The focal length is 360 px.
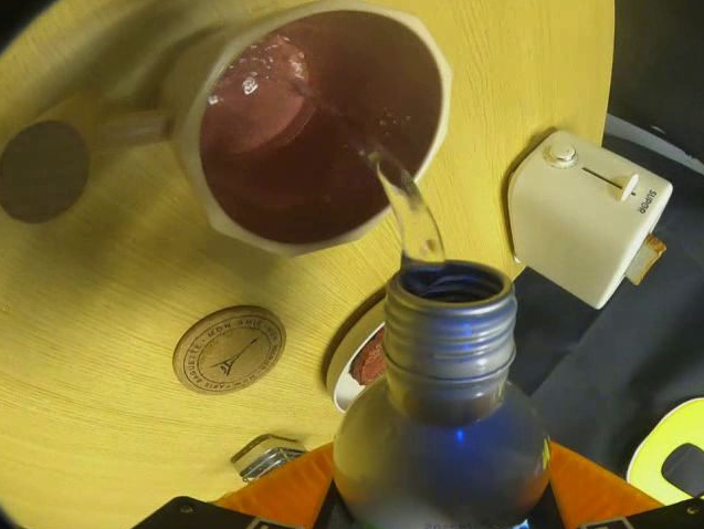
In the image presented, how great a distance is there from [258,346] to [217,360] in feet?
0.12

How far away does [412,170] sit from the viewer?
11.3 cm

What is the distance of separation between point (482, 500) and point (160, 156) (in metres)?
0.20

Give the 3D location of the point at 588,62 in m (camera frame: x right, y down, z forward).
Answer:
(0.271, -0.313, 0.321)

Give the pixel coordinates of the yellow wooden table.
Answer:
(93,286)

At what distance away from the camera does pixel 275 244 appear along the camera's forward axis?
0.09 metres

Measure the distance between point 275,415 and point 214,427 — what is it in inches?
2.82

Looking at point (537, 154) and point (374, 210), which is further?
point (537, 154)

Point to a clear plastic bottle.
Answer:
[441,438]

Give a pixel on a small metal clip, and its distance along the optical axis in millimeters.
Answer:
(268,457), 313 millimeters

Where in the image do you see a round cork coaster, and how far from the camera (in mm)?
[228, 349], 243 mm

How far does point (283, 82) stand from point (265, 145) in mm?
34

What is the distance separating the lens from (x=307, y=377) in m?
0.33

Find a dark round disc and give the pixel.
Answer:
(43, 172)

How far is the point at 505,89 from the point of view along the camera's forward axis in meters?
0.27

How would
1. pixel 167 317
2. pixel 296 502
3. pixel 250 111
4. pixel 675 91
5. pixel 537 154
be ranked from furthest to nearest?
pixel 675 91, pixel 537 154, pixel 167 317, pixel 250 111, pixel 296 502

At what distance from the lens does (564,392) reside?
48.5 cm

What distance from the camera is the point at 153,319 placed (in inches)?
7.60

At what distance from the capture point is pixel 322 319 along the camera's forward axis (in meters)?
0.30

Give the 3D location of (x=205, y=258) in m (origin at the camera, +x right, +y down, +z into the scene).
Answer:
(-0.086, -0.006, 0.200)

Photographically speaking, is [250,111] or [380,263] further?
[380,263]

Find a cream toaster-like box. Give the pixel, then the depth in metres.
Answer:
(589, 214), 0.281 metres

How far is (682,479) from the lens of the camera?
0.32 m
